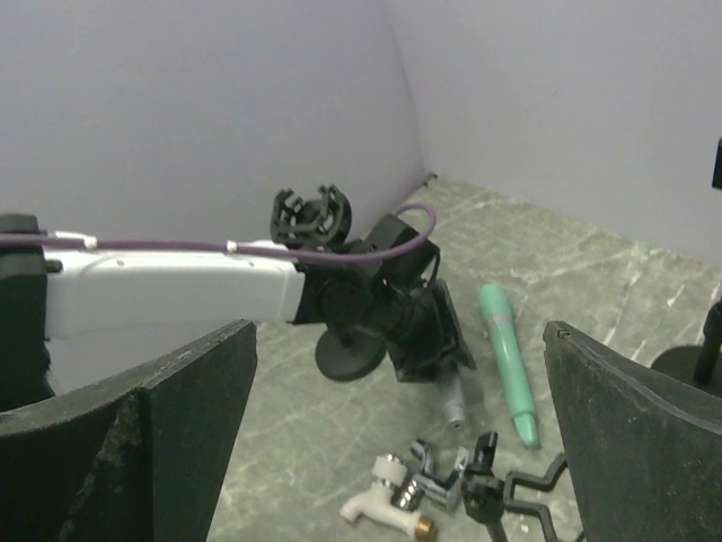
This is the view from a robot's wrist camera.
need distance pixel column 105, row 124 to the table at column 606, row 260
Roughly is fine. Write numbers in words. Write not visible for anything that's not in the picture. Seventy centimetres
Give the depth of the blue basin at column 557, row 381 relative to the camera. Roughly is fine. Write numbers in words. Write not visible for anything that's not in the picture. not visible
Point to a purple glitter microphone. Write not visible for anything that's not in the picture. not visible
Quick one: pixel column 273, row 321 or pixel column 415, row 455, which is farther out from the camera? Pixel column 415, row 455
